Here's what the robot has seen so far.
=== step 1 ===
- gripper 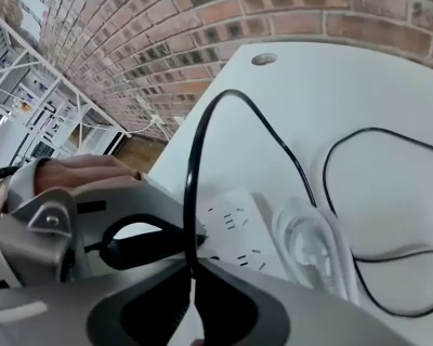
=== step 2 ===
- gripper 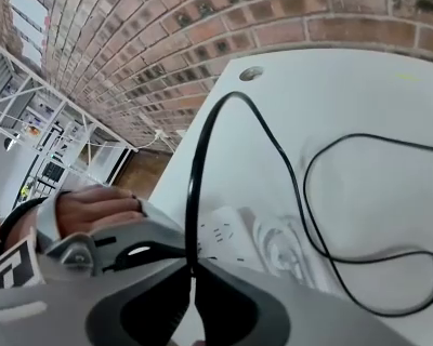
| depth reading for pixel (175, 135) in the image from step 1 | 29.7 cm |
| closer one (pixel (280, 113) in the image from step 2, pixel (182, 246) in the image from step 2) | pixel (182, 246) in the image from step 2 |
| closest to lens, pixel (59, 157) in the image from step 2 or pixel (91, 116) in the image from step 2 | pixel (91, 116) in the image from step 2 |
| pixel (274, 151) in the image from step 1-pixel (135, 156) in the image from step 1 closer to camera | pixel (274, 151) in the image from step 1 |
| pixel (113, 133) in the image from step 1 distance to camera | 171.5 cm |
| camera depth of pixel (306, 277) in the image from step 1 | 12.2 cm |
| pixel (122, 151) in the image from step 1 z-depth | 174.1 cm |
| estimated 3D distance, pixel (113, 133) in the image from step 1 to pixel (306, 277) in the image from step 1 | 214.6 cm |
